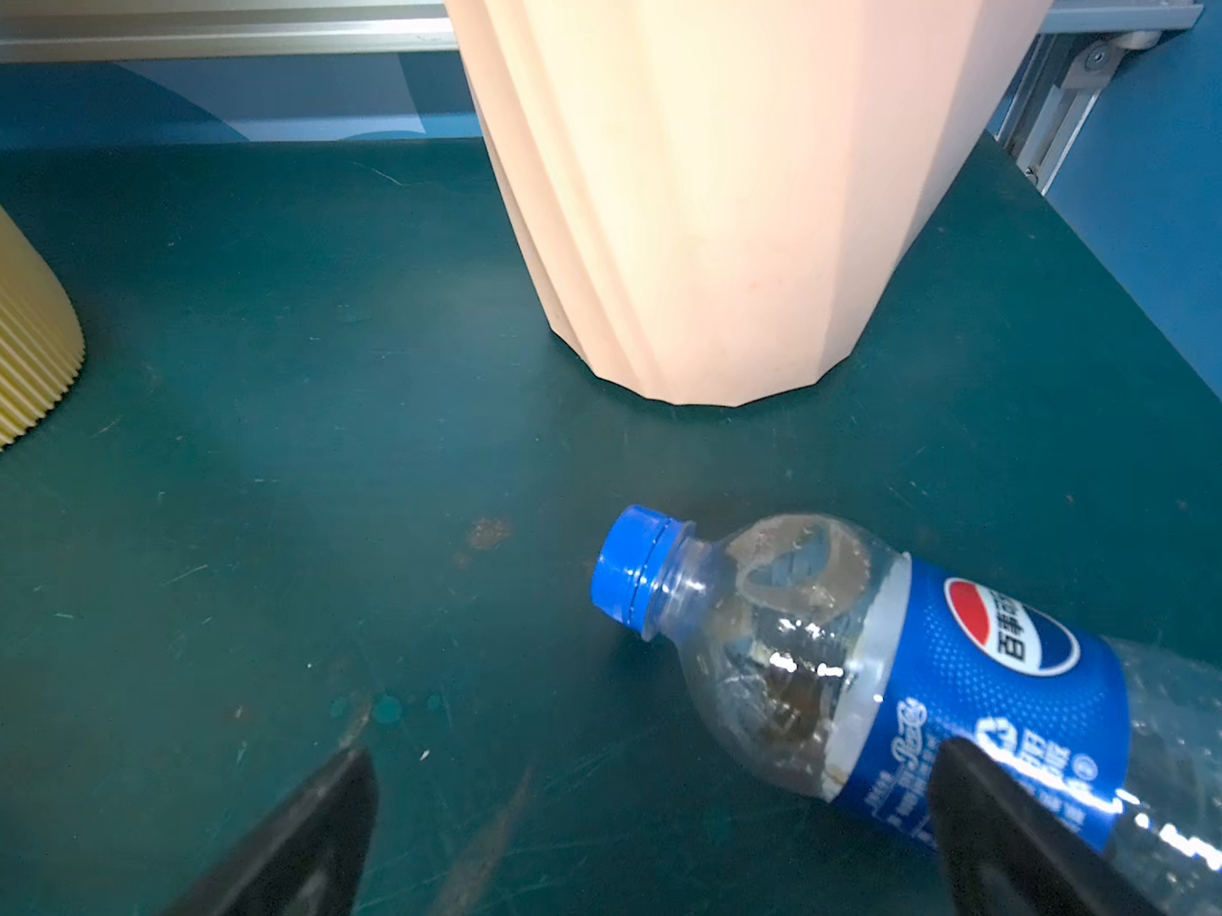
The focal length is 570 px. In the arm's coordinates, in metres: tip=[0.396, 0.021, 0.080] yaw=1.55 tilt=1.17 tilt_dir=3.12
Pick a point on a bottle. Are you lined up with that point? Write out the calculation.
Bottle: pixel (851, 657)
Where the gripper would land if it went straight down: (629, 839)
Error right in the picture ≈ 0.047 m
Error up in the picture ≈ 0.022 m
Picture right, in the arm's axes = (cos(yaw), sin(yaw)) = (cos(1.55), sin(1.55)) = (0.021, 1.000)
Picture up, in the arm's axes = (-sin(yaw), cos(yaw)) = (-1.000, 0.021)
Move = error right × picture right + error up × picture up = 0.047 × (0.021, 1.000) + 0.022 × (-1.000, 0.021) = (-0.021, 0.047) m
Goal = tip + move = (0.396, 0.021) + (-0.021, 0.047) = (0.375, 0.068) m
Distance to move = √((-0.021)² + 0.047²) = 0.051 m
Lined up (within 0.02 m)? 0.051 ≥ 0.02, so no
